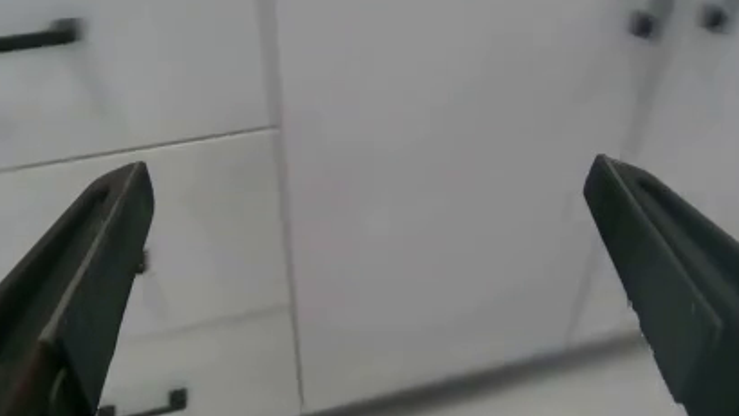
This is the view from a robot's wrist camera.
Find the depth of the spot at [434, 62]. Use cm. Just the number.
54.1
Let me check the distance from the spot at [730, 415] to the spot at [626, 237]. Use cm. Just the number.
3.5
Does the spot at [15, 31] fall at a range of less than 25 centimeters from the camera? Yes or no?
No.
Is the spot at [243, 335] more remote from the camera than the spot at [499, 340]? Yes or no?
No.
